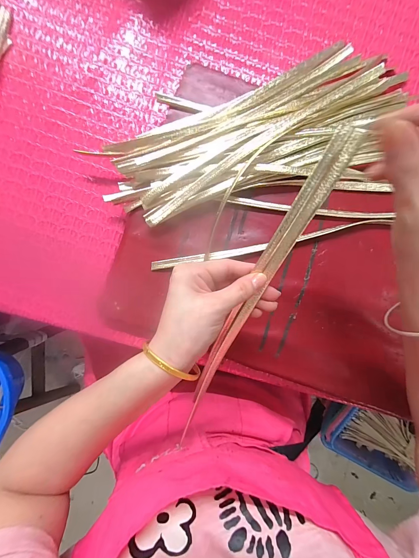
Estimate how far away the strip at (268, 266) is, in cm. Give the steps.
Endpoints: (371, 125), (180, 440)
Real span ≈ 31.9 cm
Apparent span = √((371 - 180)² + (440 - 125)²) = 368 px
Focal length ≈ 260 px
Distance from the camera = focal length × real span / apparent span = 260 × 31.9 / 368 = 22.5 cm
